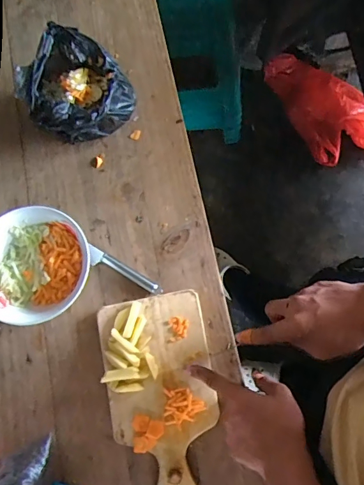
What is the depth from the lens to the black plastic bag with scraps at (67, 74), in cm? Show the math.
Edges: (36, 51), (130, 118)
Real size across the view ≈ 17.7 cm
Size in pixels = √((130 − 36)² + (118 − 51)²) = 115 px
Focal length ≈ 420 px
Depth = focal length × real size ÷ size in pixels = 420 × 17.7 ÷ 115 = 64.6 cm
